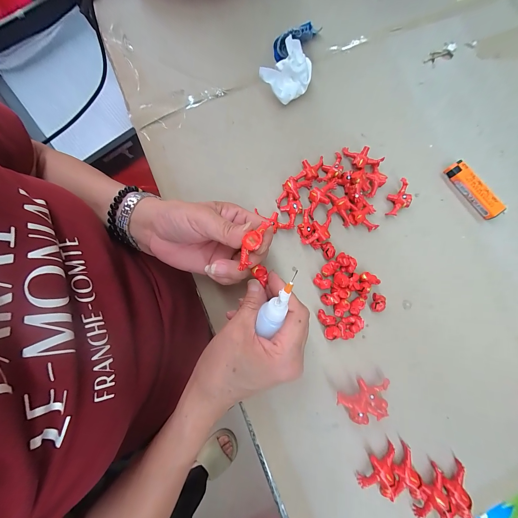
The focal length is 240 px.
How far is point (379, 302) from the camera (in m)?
0.268
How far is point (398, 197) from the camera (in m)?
0.289
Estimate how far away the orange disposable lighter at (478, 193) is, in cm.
30.3
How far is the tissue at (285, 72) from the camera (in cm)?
30.3
